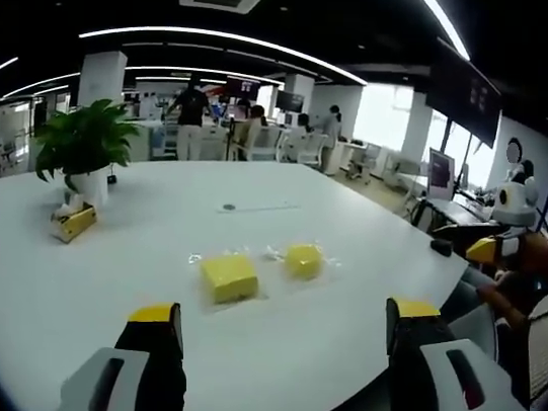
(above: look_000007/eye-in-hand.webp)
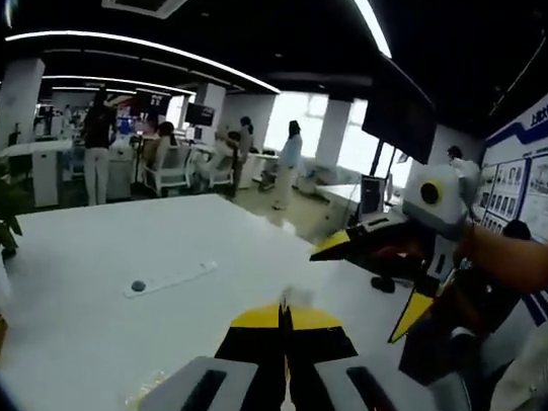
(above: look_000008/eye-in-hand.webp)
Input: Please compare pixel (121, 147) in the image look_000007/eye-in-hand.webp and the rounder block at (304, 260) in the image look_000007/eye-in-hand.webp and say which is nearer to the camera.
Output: The rounder block at (304, 260) in the image look_000007/eye-in-hand.webp
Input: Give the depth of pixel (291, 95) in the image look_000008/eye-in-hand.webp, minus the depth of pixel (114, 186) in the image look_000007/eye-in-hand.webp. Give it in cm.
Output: 475.4 centimetres
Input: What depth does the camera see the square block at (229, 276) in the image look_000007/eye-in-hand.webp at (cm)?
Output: Around 34.7 centimetres
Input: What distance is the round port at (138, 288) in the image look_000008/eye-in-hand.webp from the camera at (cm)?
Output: Around 43.3 centimetres
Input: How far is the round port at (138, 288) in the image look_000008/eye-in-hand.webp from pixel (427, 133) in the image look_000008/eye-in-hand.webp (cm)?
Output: Around 137.5 centimetres
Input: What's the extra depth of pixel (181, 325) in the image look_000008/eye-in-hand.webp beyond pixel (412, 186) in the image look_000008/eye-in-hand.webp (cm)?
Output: Around 18.4 centimetres
